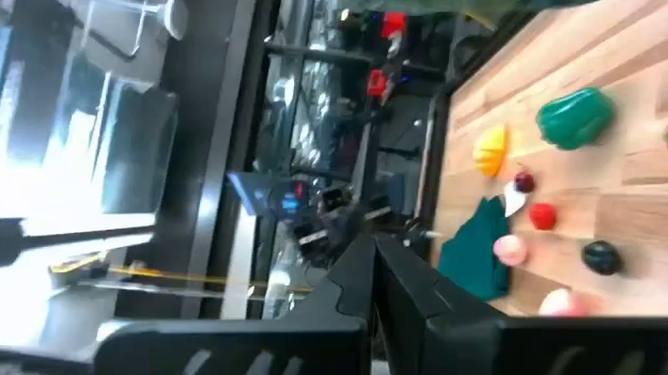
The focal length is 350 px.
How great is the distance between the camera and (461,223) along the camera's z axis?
59.0 cm

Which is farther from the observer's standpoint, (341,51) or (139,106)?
(341,51)

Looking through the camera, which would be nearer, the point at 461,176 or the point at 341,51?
the point at 461,176

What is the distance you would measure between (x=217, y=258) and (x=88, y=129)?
5.648 feet

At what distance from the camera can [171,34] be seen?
378.9cm

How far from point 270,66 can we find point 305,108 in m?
0.636

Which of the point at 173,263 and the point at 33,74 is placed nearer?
the point at 33,74

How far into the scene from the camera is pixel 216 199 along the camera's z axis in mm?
3899

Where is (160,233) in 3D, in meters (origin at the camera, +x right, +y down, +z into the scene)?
(-1.937, 0.514, 3.912)

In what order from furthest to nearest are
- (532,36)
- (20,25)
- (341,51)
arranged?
(341,51), (20,25), (532,36)

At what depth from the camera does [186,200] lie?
12.804 feet

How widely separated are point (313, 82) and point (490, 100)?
3714mm

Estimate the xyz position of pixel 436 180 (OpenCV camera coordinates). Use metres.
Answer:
(0.231, -0.017, 0.772)

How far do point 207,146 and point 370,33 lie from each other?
2.272m

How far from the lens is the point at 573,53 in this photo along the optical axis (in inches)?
13.76

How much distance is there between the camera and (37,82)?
2.665 metres

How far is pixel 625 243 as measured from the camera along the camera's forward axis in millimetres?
249

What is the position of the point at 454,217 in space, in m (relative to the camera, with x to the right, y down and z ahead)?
(0.221, 0.055, 0.626)

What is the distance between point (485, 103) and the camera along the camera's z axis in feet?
1.868

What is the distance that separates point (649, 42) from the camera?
25.8 cm

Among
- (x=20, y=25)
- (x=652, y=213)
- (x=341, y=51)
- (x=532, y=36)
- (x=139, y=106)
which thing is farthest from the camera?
(x=341, y=51)

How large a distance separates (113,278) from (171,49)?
2589 mm

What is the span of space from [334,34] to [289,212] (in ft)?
9.988
